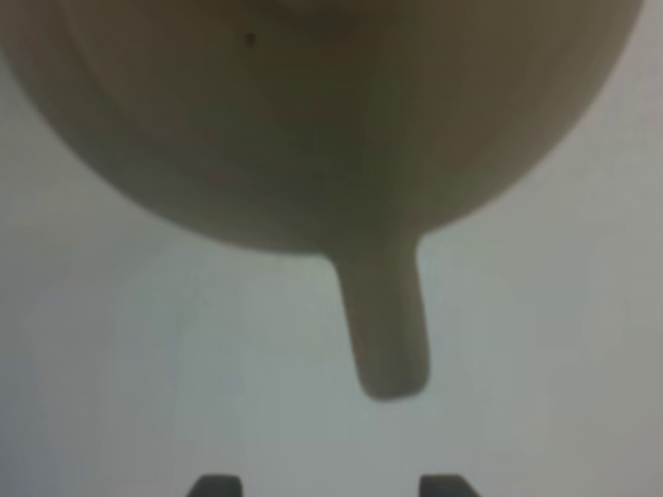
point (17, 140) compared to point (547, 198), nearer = point (17, 140)
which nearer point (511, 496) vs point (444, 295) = point (444, 295)
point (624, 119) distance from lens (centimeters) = 18.5
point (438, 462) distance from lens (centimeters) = 23.4
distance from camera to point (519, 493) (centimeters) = 24.6
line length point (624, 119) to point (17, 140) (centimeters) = 12.4
